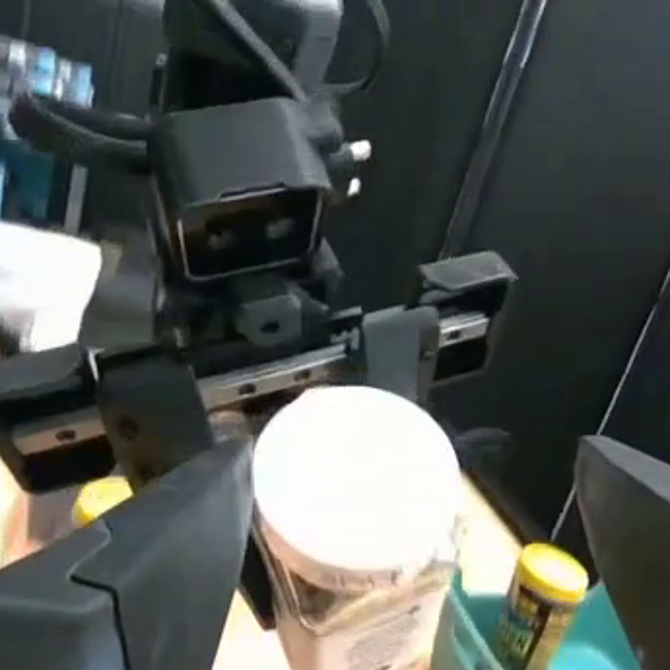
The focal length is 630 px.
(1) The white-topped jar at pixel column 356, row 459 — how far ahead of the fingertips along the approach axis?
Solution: About 2.5 cm along the axis.
